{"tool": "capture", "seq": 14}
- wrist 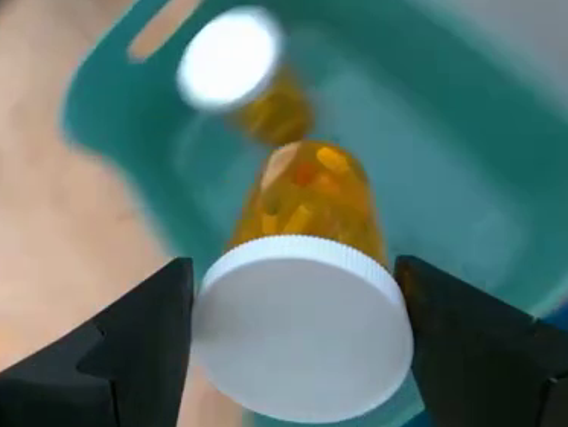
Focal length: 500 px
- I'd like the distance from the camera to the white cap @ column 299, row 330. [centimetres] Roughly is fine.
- 10 cm.
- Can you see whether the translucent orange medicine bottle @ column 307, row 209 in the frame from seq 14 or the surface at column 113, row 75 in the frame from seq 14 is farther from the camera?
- The surface at column 113, row 75 in the frame from seq 14.
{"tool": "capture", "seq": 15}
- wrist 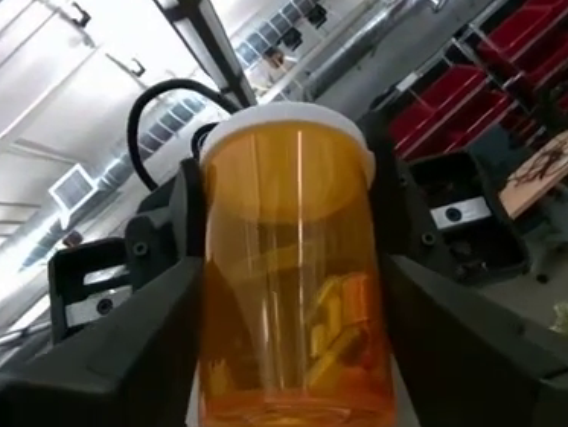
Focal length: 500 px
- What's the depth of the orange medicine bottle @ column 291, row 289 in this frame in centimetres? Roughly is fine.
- 10 cm.
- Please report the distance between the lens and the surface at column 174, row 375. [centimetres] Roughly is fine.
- 8 cm.
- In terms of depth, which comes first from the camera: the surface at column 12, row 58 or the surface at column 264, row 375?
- The surface at column 264, row 375.
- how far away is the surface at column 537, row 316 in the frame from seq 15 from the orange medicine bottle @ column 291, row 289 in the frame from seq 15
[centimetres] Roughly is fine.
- 345 cm.
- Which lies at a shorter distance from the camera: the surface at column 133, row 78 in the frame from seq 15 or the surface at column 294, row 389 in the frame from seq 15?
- The surface at column 294, row 389 in the frame from seq 15.
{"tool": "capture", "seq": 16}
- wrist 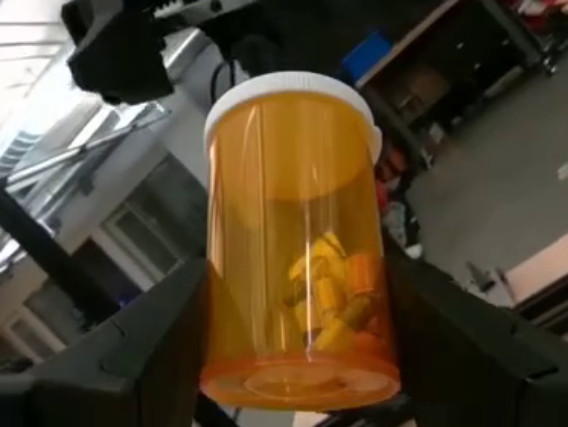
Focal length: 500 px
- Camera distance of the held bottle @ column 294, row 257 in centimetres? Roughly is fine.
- 9 cm.
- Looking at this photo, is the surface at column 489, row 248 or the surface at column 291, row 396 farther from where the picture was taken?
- The surface at column 489, row 248.
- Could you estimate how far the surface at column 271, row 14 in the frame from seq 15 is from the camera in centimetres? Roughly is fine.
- 421 cm.
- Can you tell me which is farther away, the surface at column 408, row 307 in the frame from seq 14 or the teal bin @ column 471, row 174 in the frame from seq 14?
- The teal bin @ column 471, row 174 in the frame from seq 14.
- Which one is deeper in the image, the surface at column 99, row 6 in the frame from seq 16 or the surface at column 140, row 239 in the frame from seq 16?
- The surface at column 140, row 239 in the frame from seq 16.
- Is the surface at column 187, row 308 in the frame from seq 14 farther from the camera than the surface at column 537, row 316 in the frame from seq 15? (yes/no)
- No.
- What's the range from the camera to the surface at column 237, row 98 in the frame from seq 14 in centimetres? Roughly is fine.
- 21 cm.
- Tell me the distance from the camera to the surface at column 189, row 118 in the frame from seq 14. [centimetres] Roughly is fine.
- 28 cm.
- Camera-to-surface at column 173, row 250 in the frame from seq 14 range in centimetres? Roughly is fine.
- 22 cm.
